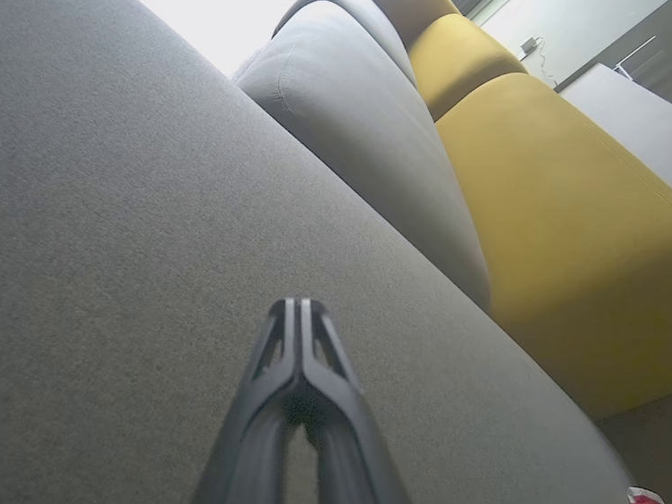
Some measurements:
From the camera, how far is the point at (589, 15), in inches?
73.5 in from the camera.
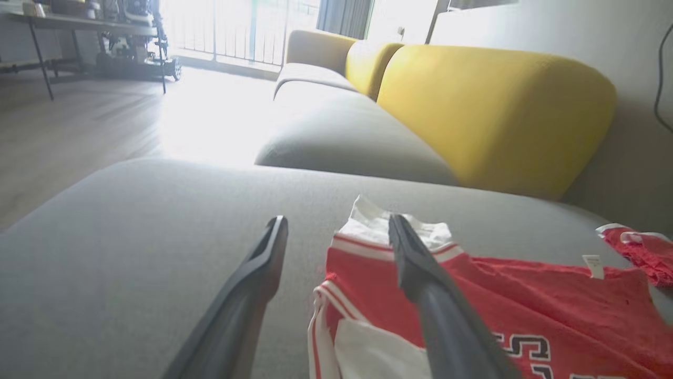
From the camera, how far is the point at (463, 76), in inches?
32.4 in from the camera.
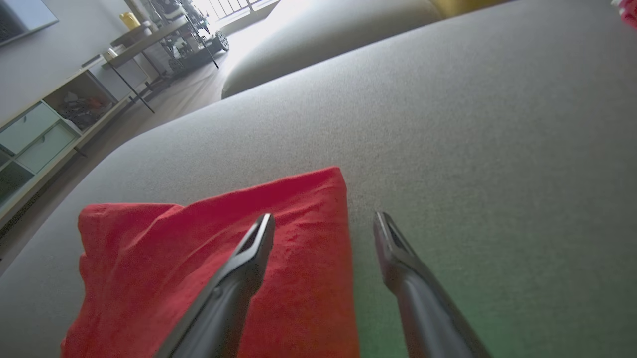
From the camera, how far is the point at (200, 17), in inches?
94.7 in from the camera.
